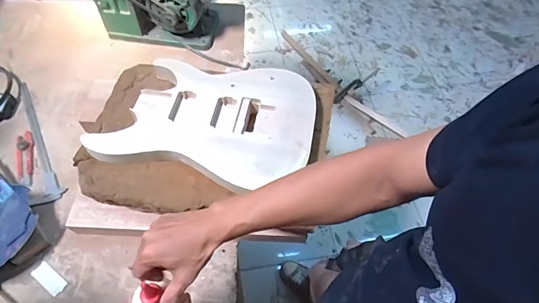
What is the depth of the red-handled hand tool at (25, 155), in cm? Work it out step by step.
Edges: (26, 130), (26, 186)
Real span across the line of sight ≈ 13.1 cm
Span in pixels = 186 - 130 = 56 px
Focal length ≈ 360 px
Depth = focal length · real span / span in pixels = 360 · 13.1 / 56 = 84.2 cm
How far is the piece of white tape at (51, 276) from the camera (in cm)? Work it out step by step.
Edges: (37, 267), (62, 291)
Real span across the line of sight ≈ 6.9 cm
Span in pixels = √((62 - 37)² + (291 - 267)²) = 35 px
Depth = focal length · real span / span in pixels = 360 · 6.9 / 35 = 71.0 cm
